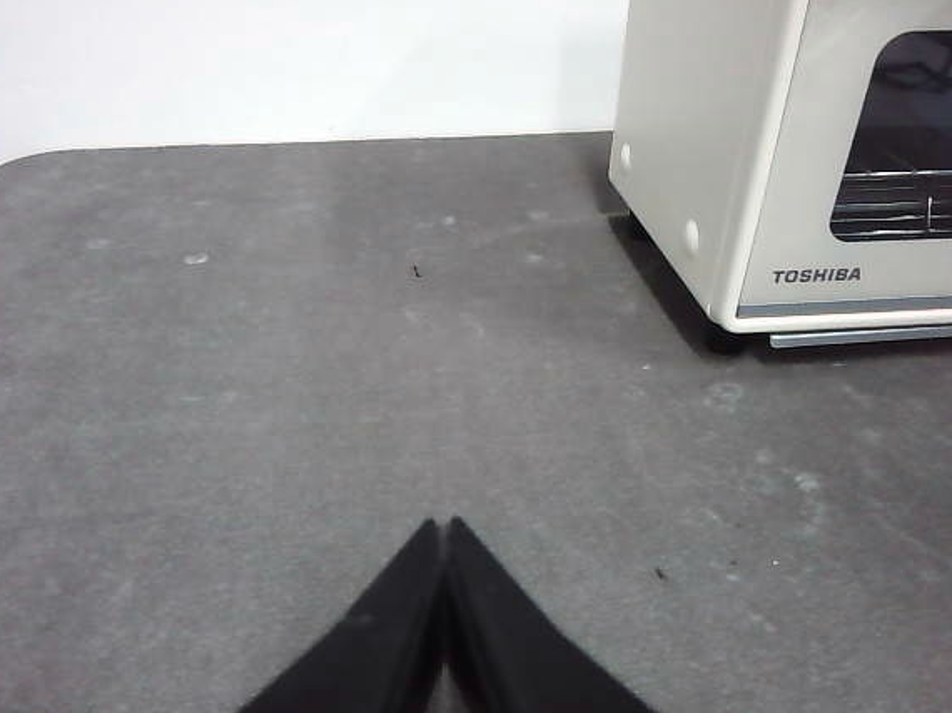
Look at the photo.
> what's the side-to-side gap from the fingers to the oven seen at x=800, y=141
Use millimeters. Number only. Count right as positive.
144
> How far does the arm still need to advance before the fingertips are even with the oven seen at x=800, y=141? Use millimeters. Number only.
217
